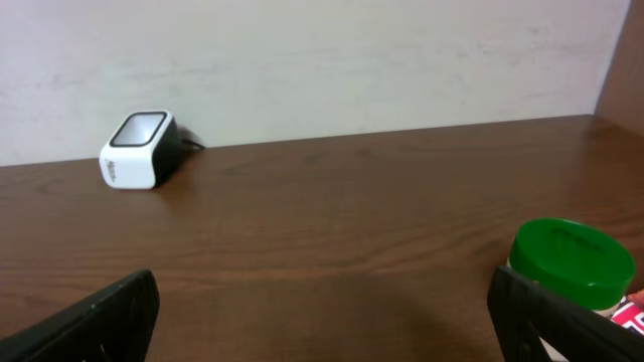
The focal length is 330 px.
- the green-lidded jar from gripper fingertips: 19 cm
